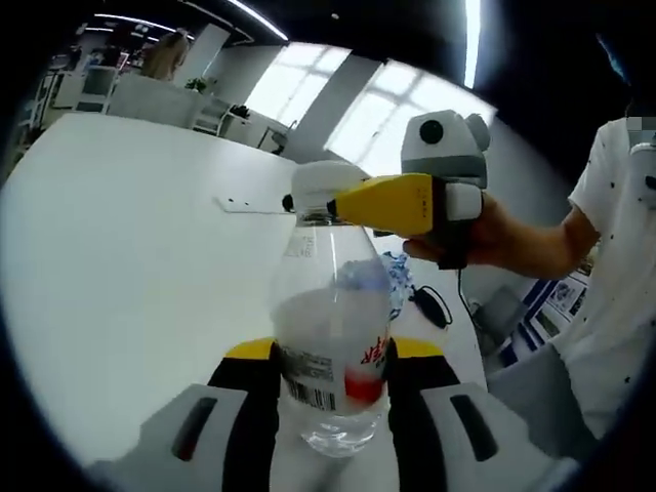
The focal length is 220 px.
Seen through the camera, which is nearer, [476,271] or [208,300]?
[208,300]

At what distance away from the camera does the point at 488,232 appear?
0.538 ft

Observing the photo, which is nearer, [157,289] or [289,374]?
[289,374]

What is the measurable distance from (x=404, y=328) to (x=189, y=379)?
317mm

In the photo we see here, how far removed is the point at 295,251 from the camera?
0.305 feet

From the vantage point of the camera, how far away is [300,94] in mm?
2987

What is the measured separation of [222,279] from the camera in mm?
204

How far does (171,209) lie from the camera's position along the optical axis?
0.23 m

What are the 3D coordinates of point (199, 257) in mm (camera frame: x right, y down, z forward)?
(-149, 16, 206)

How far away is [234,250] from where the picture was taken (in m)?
0.25

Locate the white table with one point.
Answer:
(114, 236)

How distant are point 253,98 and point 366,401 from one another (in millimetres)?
4785

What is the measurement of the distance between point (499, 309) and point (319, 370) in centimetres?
244.0

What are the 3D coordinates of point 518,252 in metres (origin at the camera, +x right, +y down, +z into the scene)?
(0.200, 0.010, 0.171)

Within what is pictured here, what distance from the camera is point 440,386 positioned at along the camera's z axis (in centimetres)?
6.0

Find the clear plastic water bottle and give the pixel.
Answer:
(329,349)

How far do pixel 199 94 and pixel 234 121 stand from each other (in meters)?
2.40

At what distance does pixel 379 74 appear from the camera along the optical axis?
2394 mm

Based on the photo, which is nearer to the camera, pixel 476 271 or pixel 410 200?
pixel 410 200
